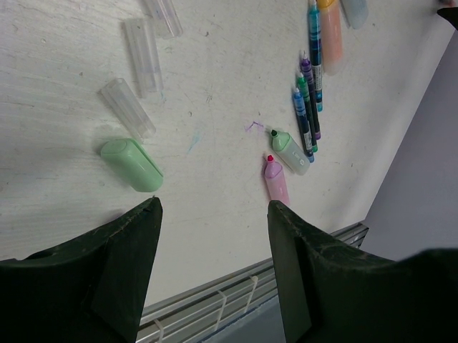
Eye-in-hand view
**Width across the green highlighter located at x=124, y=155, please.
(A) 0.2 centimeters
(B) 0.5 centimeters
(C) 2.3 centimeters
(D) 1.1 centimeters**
C

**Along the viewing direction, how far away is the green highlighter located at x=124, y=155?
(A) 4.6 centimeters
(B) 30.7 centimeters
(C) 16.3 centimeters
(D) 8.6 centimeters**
C

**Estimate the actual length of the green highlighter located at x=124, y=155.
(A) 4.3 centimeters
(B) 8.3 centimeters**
A

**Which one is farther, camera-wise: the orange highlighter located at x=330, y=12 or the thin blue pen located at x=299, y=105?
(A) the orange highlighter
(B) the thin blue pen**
B

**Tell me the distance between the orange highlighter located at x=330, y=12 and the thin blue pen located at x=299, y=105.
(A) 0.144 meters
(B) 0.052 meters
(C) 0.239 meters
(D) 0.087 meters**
D

